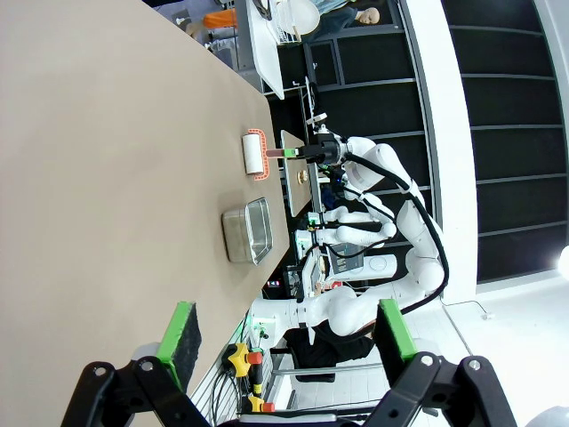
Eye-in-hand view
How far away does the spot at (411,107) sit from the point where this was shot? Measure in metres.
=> 3.62 m
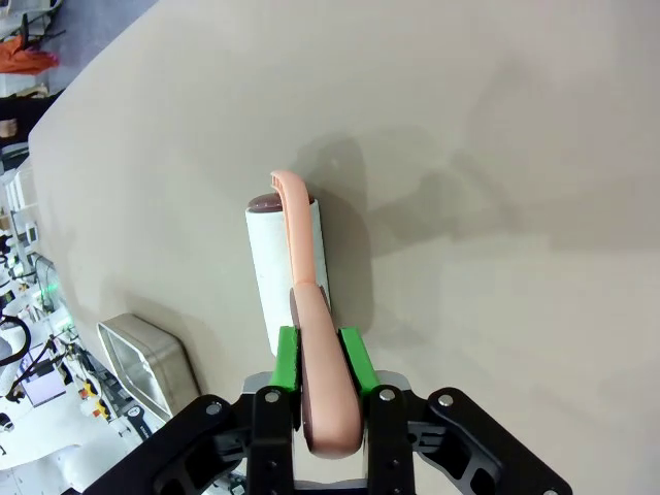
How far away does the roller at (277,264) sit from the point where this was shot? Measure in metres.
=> 0.21 m
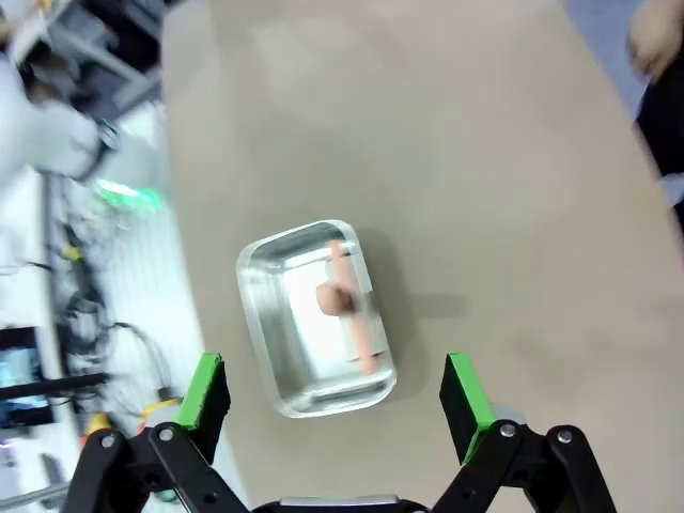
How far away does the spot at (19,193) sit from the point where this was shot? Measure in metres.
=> 0.86 m
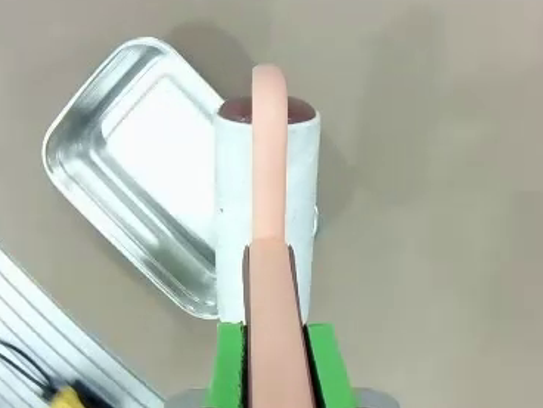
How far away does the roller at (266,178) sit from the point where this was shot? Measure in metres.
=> 0.17 m
